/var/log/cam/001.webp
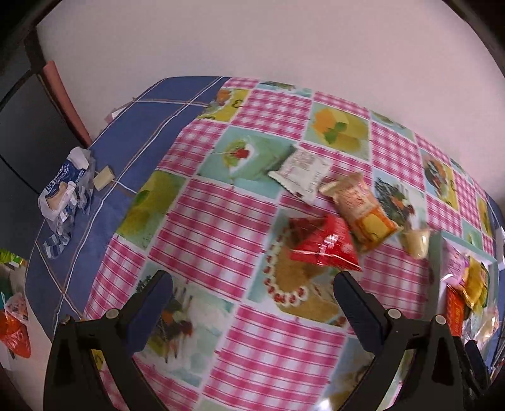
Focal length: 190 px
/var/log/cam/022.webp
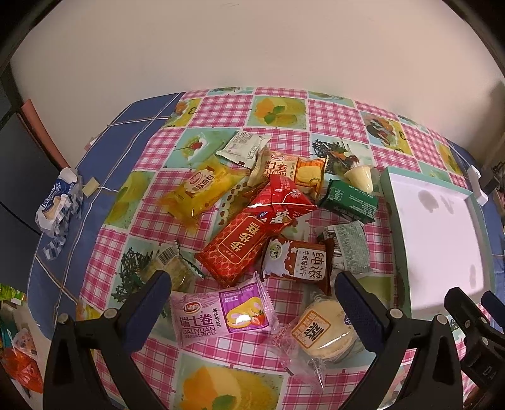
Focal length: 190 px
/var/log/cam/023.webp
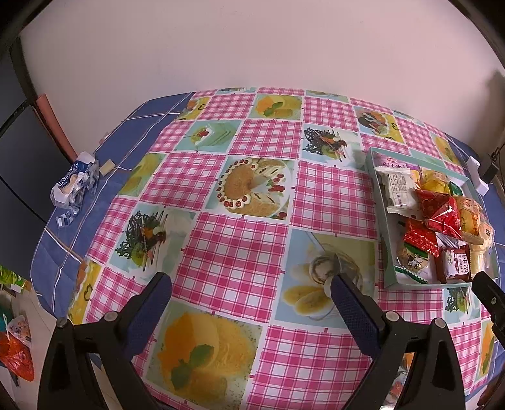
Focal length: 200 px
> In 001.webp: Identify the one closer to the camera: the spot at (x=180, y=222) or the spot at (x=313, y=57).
the spot at (x=180, y=222)
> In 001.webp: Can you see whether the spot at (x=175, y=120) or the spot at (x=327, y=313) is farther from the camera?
the spot at (x=175, y=120)
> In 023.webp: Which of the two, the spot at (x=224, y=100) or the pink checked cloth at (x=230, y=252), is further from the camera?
the spot at (x=224, y=100)
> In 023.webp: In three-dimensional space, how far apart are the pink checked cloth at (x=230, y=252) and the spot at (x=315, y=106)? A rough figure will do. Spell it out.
thirty-eight centimetres
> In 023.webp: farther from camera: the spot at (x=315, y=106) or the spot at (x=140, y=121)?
the spot at (x=140, y=121)
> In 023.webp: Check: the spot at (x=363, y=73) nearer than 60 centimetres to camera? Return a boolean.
true
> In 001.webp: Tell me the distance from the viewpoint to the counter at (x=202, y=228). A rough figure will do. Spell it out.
twenty-two centimetres
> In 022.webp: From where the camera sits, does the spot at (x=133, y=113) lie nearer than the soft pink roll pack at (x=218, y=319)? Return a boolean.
false
